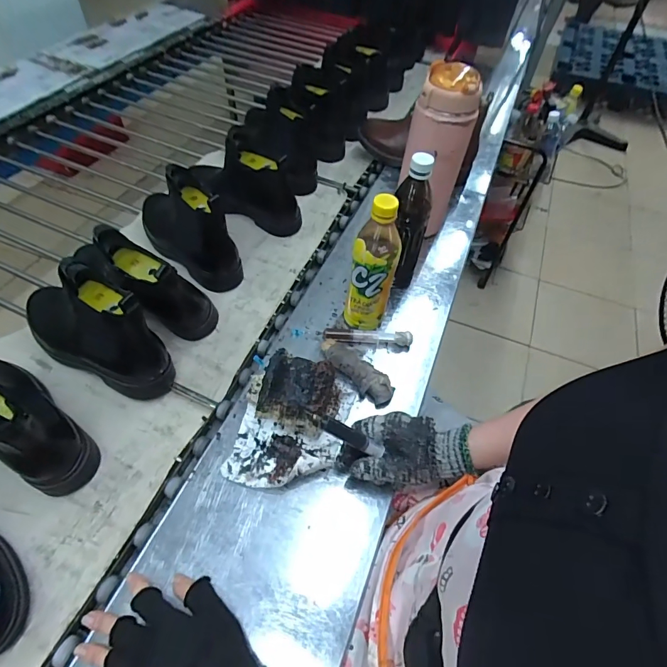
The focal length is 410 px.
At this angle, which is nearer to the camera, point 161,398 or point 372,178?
point 161,398

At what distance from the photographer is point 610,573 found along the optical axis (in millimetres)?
154

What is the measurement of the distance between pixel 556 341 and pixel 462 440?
4.172ft

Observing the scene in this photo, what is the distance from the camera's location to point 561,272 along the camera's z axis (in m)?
1.756

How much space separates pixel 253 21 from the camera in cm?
142.1

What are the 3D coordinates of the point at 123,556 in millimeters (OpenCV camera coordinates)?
(-233, 247, 449)

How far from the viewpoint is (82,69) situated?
108.7 cm

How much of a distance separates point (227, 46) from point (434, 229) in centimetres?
101.8

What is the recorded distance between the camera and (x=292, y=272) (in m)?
0.723

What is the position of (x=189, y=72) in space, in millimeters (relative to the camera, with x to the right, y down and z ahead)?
(-427, -776, 1206)

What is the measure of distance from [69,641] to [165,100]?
1.181 m

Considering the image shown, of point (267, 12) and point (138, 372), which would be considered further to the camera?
point (267, 12)

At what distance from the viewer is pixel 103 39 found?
1172 millimetres

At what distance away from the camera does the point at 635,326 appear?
152.3cm

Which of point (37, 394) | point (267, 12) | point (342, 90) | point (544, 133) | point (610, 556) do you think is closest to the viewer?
point (610, 556)

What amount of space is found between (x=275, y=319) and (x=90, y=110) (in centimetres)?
83.9

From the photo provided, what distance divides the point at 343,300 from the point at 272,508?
0.330 metres

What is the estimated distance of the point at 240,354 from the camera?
616 millimetres

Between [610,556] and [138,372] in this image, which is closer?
[610,556]

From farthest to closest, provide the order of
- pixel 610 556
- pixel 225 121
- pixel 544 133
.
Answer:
pixel 544 133 → pixel 225 121 → pixel 610 556

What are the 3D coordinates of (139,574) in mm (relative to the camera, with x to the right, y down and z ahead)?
(-197, 245, 412)

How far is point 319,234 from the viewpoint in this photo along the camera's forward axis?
79.9 centimetres

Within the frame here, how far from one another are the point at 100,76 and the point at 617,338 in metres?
1.860
